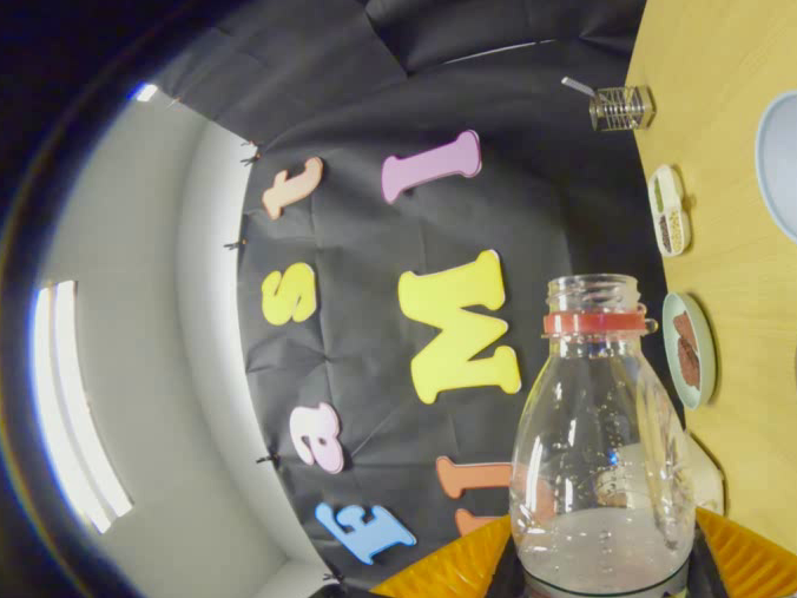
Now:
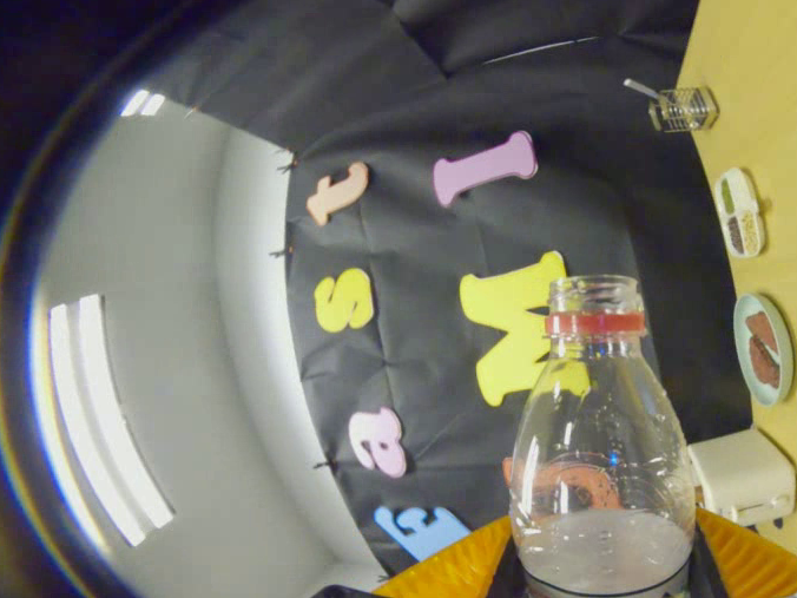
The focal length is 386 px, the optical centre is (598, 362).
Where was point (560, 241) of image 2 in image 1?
[497, 239]
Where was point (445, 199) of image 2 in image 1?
[390, 196]
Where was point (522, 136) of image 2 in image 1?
[470, 135]
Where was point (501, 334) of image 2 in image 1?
[436, 331]
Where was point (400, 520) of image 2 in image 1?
[340, 518]
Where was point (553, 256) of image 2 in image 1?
[490, 254]
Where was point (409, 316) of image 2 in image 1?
[349, 311]
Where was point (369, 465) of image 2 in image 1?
[309, 460]
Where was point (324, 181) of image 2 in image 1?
[281, 175]
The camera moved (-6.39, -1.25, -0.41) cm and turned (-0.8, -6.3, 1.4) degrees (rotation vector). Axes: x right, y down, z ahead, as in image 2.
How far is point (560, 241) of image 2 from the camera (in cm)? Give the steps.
Same point in image 1: (497, 239)
Lens distortion: too large to triangulate
Depth: about 82.8 cm
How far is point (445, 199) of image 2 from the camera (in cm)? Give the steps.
Same point in image 1: (390, 196)
Lens distortion: too large to triangulate
Depth: about 86.4 cm
